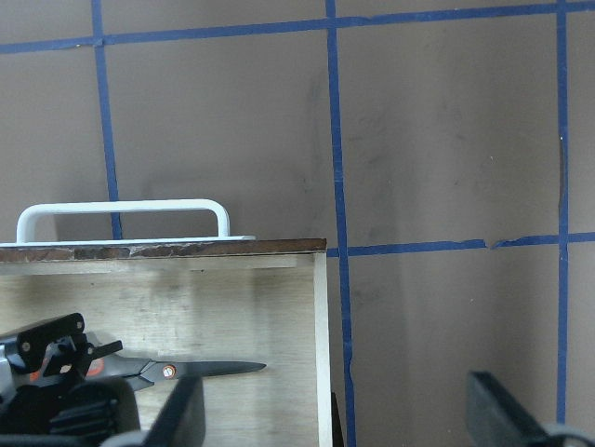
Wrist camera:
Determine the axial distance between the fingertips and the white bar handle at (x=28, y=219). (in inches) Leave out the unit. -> 7.4
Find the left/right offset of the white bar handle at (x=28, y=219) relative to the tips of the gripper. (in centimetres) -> left: 22.8
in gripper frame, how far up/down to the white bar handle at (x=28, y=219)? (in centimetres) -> up: 4.5
